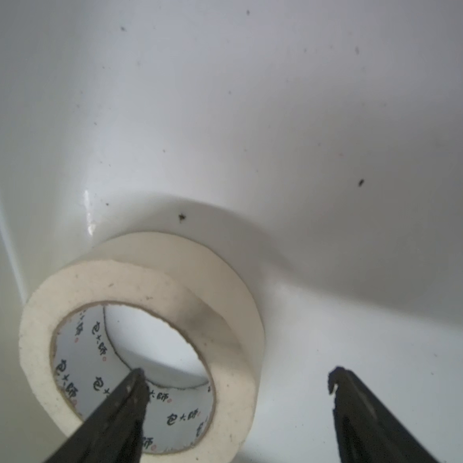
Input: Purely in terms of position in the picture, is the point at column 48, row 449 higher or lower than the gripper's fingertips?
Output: lower
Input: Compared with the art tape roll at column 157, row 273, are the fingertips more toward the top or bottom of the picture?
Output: bottom
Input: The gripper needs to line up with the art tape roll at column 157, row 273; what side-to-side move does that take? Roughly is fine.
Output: left: 3 centimeters
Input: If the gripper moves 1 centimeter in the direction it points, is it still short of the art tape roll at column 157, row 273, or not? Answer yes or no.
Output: yes
